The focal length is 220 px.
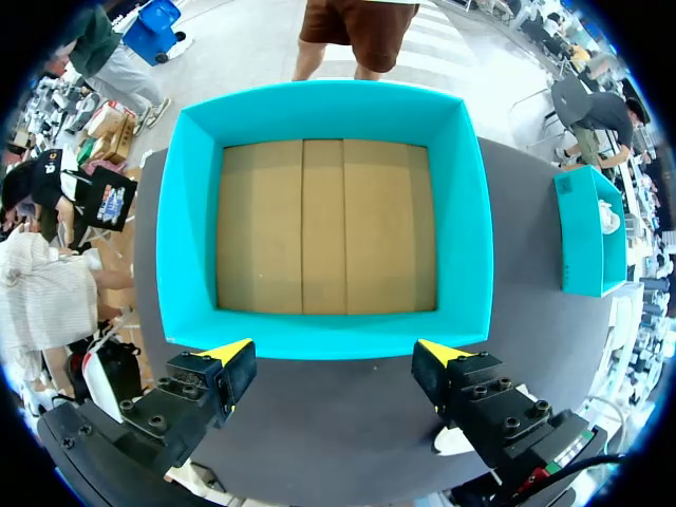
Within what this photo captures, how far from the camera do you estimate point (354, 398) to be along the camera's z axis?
33.8cm

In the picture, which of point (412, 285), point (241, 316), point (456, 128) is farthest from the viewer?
point (412, 285)

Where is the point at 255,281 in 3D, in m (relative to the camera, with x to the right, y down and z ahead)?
(-0.125, 0.035, 0.329)

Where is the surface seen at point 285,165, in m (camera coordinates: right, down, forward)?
(-0.080, -0.148, 0.328)

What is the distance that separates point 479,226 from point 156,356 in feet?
2.02

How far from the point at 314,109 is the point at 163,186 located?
21.4cm

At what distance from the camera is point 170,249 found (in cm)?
21.5

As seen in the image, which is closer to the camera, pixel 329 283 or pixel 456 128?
pixel 456 128

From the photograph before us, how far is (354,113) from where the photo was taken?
0.26 meters

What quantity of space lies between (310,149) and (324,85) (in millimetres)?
135

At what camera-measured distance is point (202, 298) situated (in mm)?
285

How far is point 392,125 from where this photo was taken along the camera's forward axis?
0.28 metres

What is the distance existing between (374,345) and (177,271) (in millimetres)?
248

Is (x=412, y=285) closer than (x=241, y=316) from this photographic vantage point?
No

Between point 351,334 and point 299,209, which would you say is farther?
point 299,209

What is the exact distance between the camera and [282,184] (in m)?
0.33

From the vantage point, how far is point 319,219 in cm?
33.0

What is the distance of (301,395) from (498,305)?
400 millimetres

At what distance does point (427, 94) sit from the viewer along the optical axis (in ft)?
0.65

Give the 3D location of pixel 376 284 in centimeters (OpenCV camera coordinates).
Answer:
(6.1, 3.9, 33.1)

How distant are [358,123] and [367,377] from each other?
15.84 inches

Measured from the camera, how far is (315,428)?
1.107 ft

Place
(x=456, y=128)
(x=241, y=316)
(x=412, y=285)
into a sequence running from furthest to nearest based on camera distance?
(x=412, y=285)
(x=241, y=316)
(x=456, y=128)
